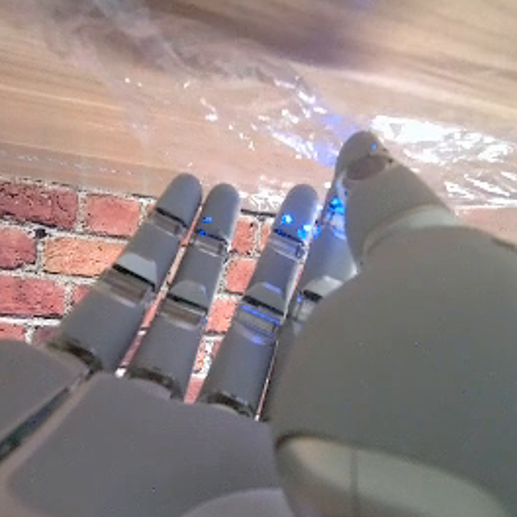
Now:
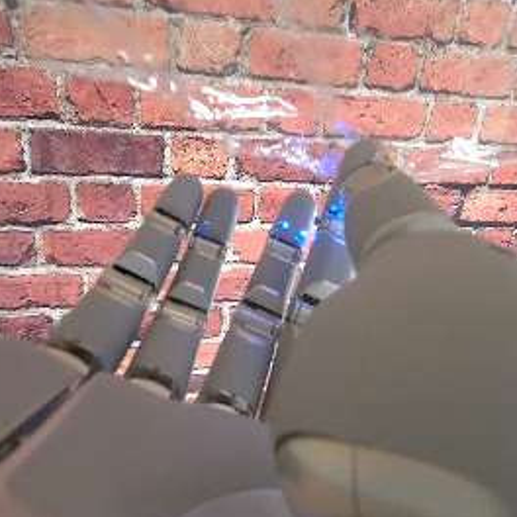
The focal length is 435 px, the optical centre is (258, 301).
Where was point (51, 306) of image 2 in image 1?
hidden
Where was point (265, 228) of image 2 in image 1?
hidden
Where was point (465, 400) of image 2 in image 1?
on the gripper
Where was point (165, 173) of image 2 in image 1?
hidden
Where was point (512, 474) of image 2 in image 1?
on the gripper
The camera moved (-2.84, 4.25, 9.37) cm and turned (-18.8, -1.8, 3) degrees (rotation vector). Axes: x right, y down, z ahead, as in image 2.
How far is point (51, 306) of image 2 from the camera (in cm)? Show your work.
In image 1: hidden, so can't triangulate
Estimated depth ~ 71.6 cm
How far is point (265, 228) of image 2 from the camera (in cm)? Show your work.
In image 1: hidden, so can't triangulate
Estimated depth ~ 74.3 cm
